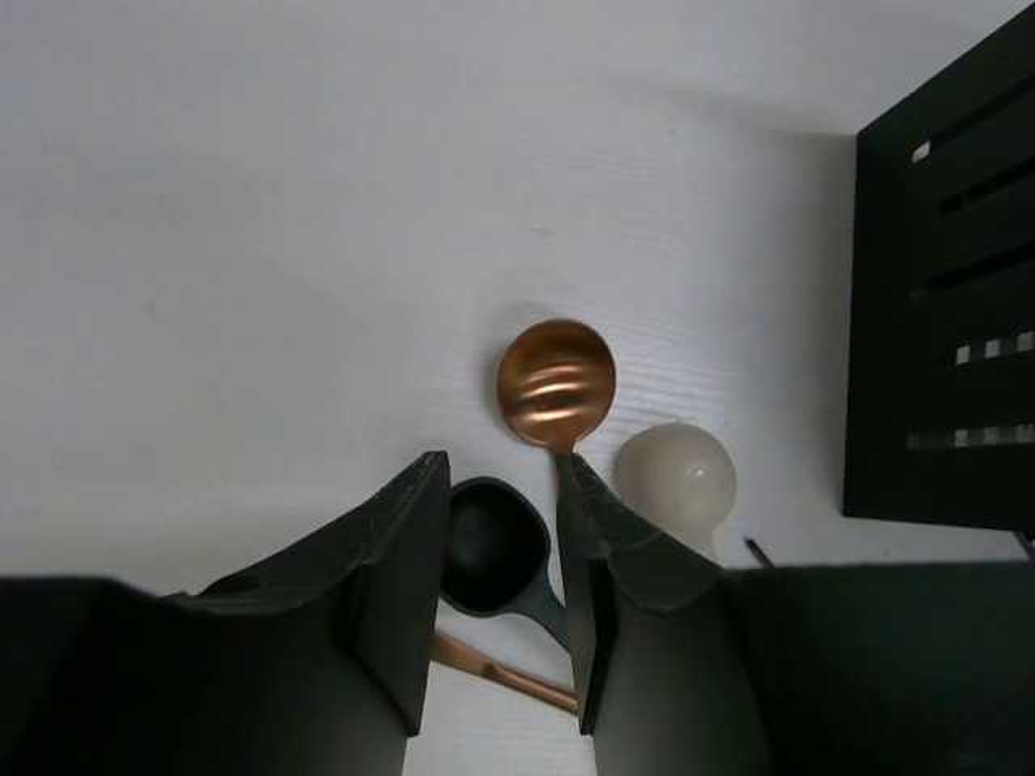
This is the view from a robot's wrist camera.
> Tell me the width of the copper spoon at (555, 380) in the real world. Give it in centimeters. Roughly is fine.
5 cm
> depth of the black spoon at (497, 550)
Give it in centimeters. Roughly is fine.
23 cm
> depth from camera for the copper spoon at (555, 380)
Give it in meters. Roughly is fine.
0.24 m
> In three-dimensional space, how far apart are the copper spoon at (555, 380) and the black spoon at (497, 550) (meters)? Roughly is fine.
0.07 m
